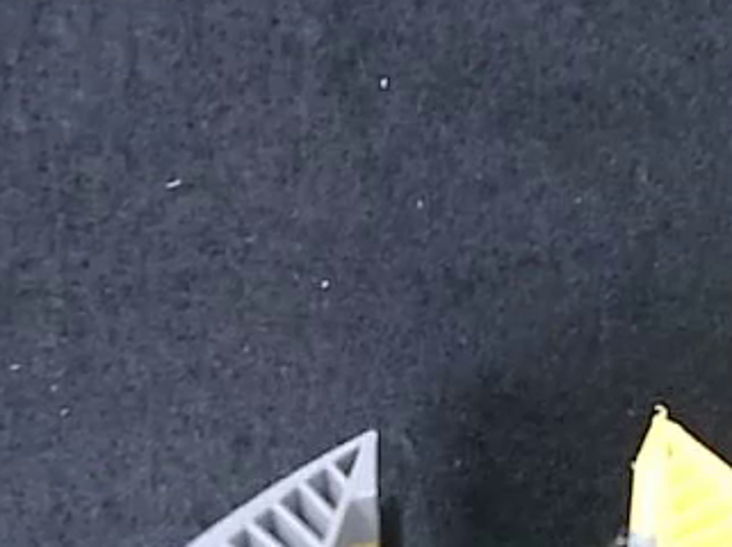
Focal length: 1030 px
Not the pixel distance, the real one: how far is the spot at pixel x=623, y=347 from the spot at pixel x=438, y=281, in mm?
About 25 millimeters apart.
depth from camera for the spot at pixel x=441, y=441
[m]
The spot at pixel x=441, y=441 sits about 0.132 meters away.
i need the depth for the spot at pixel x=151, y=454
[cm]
About 13.9 centimeters from the camera.
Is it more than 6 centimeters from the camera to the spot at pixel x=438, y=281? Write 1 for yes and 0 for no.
1
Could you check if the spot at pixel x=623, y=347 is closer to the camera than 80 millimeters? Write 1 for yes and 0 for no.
0
